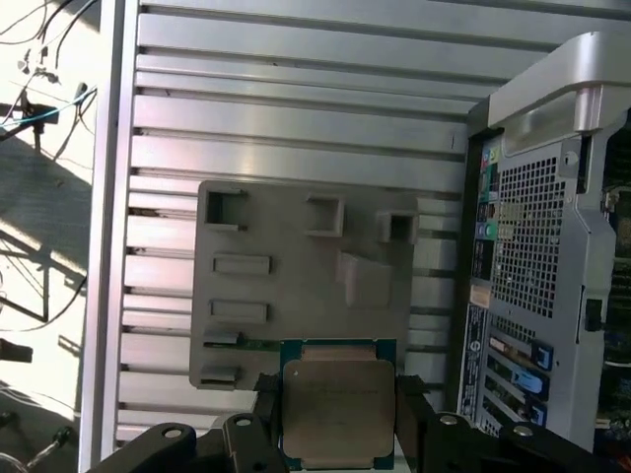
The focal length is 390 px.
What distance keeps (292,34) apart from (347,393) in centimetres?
35.5

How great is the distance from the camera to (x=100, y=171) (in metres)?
0.380

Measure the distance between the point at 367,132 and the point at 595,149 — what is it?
0.654 feet

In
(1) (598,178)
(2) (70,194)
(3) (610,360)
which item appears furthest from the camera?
(2) (70,194)

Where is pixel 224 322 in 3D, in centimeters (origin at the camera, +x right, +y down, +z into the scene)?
(-9.0, 8.0, 38.4)

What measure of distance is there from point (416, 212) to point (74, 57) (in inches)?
48.77

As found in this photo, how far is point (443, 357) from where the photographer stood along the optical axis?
40.3 centimetres

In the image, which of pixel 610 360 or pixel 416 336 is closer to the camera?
pixel 610 360

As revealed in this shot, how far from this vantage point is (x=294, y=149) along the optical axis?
38.8 centimetres

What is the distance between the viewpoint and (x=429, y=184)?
0.395 meters

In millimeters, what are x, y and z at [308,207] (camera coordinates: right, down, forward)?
(-7, -33, 384)

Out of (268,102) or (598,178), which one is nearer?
(598,178)

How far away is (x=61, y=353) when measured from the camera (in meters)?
1.193

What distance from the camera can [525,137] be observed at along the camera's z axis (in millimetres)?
308

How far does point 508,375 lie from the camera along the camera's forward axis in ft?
1.043

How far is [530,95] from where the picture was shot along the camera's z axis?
0.274m

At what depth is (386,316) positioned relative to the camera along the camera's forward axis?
394 millimetres

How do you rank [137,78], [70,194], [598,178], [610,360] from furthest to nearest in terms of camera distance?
1. [70,194]
2. [137,78]
3. [610,360]
4. [598,178]

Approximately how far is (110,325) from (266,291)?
0.160 metres

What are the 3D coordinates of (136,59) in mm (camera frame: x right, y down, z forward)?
(-175, -178, 377)

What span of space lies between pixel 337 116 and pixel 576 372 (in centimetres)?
28.9

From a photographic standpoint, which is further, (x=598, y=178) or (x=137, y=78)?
(x=137, y=78)

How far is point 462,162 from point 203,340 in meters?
0.309
